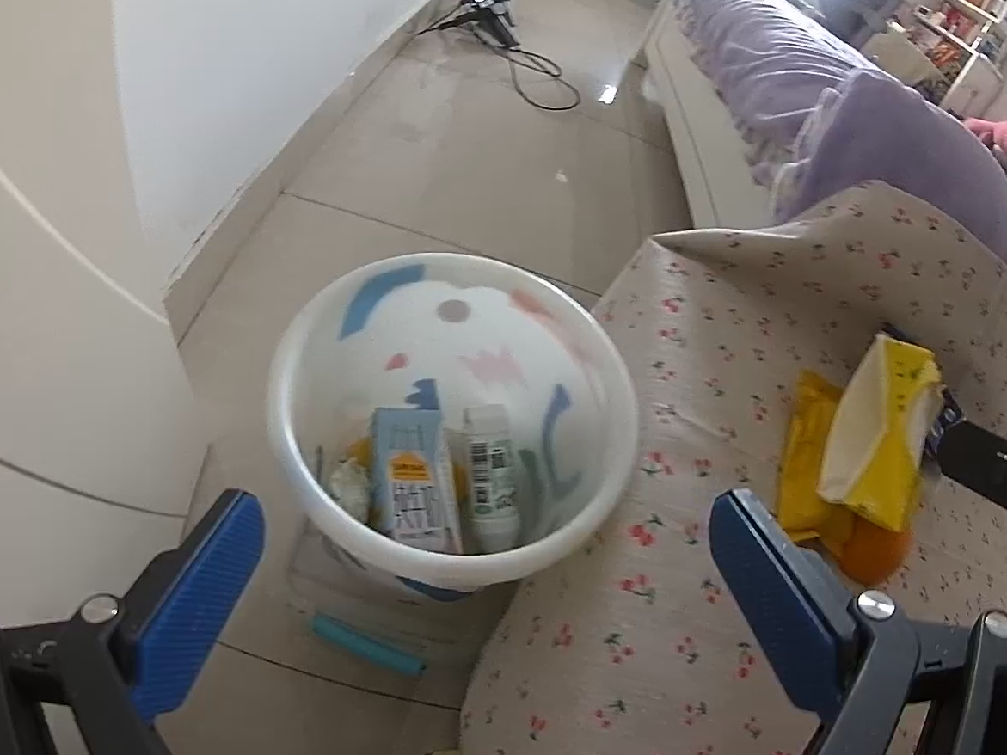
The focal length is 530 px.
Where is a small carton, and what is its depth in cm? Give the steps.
Location: (414, 475)
Edge pixels: (371, 481), (453, 481)
Apparent size = 453 - 371 = 82 px
True size ≈ 5.5 cm
Depth = focal length * true size / apparent size = 530 * 5.5 / 82 = 35.5 cm
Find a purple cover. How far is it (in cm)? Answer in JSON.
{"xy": [763, 52], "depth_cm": 63.3}
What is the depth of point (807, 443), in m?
0.284
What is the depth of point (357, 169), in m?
0.807
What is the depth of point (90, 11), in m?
0.138
